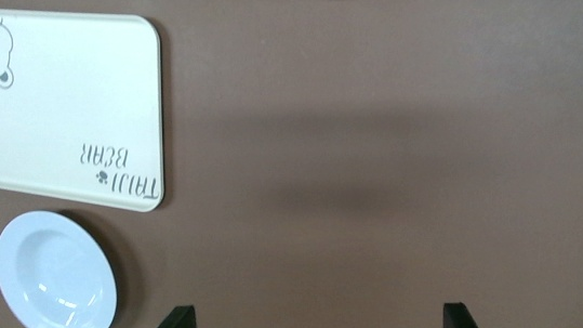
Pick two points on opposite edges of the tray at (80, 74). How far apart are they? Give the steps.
Actual size: about 26.7 cm
Opposite edges: (81, 14), (81, 200)
Size in the image = 200 - 14 = 186 px
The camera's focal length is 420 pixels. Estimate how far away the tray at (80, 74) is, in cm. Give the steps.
Distance = focal length * actual size / size in the image = 420 * 26.7 / 186 = 60.3 cm
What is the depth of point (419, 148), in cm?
49.0
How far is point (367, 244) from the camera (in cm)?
52.8
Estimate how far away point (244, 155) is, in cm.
54.6
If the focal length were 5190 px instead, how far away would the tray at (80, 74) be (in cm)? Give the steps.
Distance = focal length * actual size / size in the image = 5190 * 26.7 / 186 = 745.0 cm
